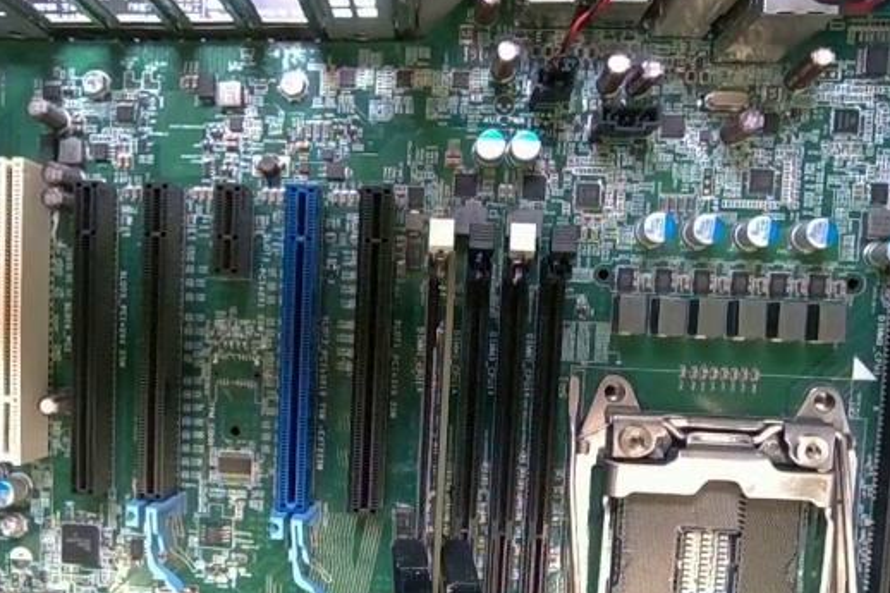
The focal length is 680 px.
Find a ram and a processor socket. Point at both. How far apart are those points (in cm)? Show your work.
Ram: pixel (438, 447), depth: about 18.1 cm
Processor socket: pixel (713, 542), depth: about 18.4 cm
Offset in the image plane: about 8.0 cm
Depth offset = 18.4 - 18.1 = 0.3 cm
Distance = sqrt(offset in the image plane^2 + depth offset^2) = sqrt(8.0^2 + 0.3^2) = 8.0 cm
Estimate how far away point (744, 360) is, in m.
0.183
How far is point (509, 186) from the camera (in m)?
0.186
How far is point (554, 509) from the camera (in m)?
0.188
